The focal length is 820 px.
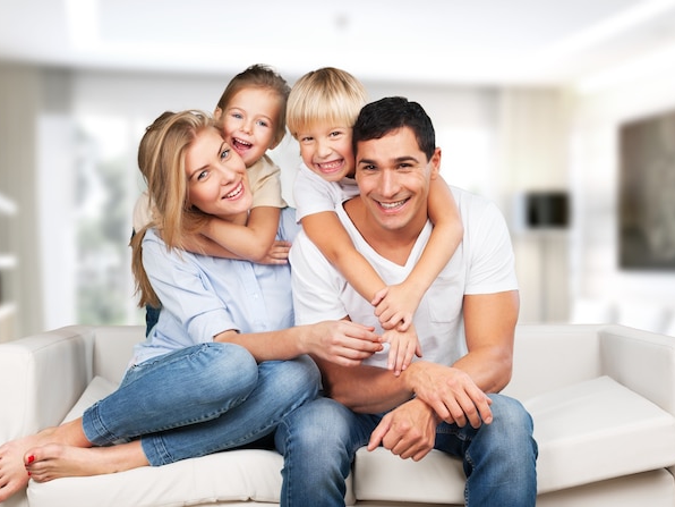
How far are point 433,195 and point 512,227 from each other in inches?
229

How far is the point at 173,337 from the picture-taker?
6.73ft

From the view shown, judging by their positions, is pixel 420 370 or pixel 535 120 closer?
pixel 420 370

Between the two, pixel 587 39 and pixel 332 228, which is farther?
pixel 587 39

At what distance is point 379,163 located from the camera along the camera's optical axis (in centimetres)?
181

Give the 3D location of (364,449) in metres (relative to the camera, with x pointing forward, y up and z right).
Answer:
(1.81, -0.44, 0.06)

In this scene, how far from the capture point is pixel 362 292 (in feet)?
5.85

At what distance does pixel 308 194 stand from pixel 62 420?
2.80 feet

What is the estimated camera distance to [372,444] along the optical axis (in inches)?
63.7

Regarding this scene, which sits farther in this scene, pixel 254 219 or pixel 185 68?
pixel 185 68

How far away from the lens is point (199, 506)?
1.80m

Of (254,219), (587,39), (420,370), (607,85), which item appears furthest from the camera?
(607,85)

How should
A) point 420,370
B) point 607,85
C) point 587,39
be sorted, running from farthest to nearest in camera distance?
point 607,85
point 587,39
point 420,370

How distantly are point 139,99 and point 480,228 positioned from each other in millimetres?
5582

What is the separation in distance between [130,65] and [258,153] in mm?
5040

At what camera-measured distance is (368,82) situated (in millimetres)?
7391

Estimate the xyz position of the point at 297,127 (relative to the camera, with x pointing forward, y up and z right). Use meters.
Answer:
(2.04, 0.31, -0.10)

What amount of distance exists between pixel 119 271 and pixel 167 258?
17.1 ft

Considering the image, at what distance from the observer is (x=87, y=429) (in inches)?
71.3

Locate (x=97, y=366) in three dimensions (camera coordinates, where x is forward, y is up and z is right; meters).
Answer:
(2.47, -0.34, -0.73)

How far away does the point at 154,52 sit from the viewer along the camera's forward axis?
639cm

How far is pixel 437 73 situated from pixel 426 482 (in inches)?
228

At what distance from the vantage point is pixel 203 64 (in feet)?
22.0
